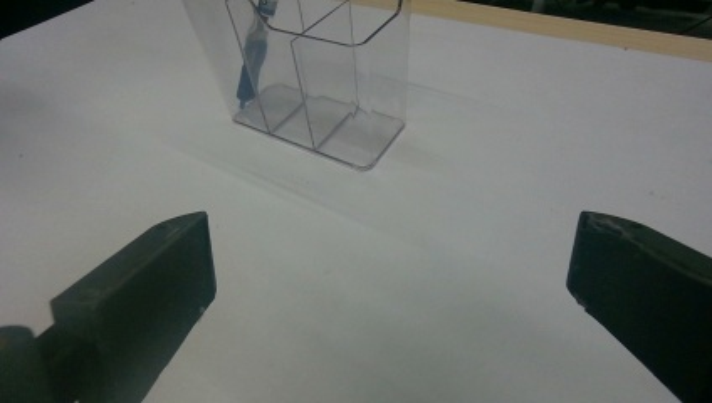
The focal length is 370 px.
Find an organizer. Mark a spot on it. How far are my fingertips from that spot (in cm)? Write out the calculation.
Where the fingertips would meet: pixel (384, 222), depth ≈ 11.2 cm
Organizer: pixel (308, 56), depth ≈ 19.3 cm
Forward = object depth - fingertip depth = 19.3 - 11.2 = 8.1 cm
Right of the fingertips ≈ -3.4 cm
Down from the fingertips ≈ -8.3 cm
Straight-line distance = √(forward² + right² + down²) = √(8.1² + (-3.4)² + (-8.3)²) = 12.1 cm
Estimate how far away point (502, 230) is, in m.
0.203
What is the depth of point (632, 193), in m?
0.212
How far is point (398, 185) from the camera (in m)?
0.231
